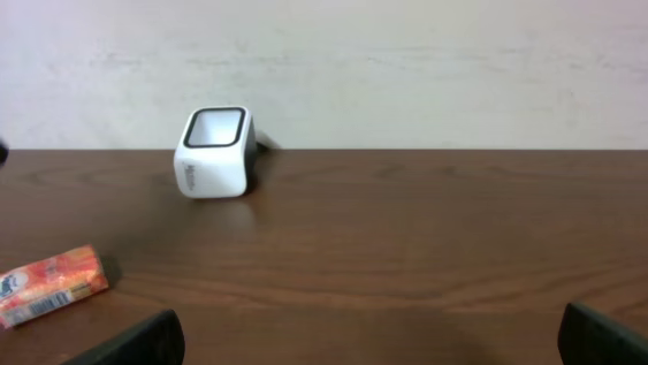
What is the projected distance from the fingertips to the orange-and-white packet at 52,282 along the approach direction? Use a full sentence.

The axial distance from the jaws to the orange-and-white packet at 52,282 is 180 millimetres.

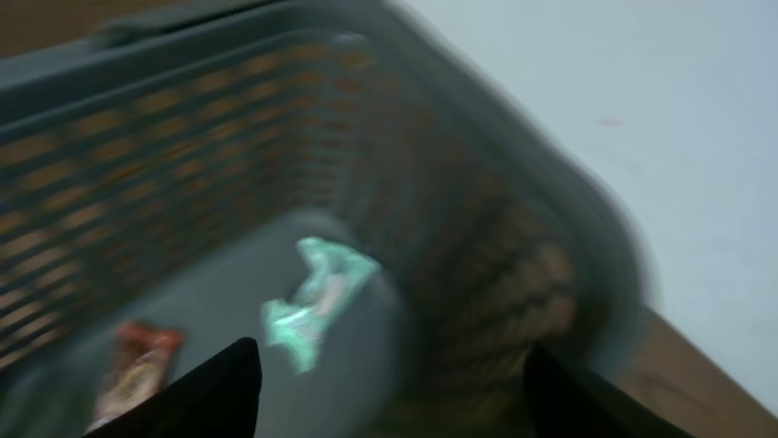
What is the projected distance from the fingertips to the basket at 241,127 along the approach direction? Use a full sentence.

The axial distance from the jaws to the basket at 241,127 is 238 millimetres.

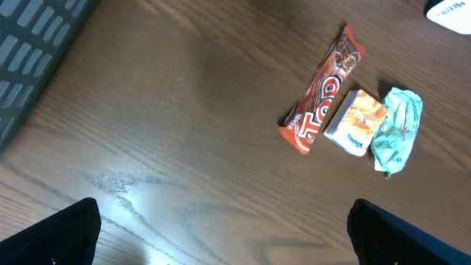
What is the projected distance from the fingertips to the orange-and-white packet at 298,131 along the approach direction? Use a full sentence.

The axial distance from the jaws to the orange-and-white packet at 298,131 is 221 millimetres.

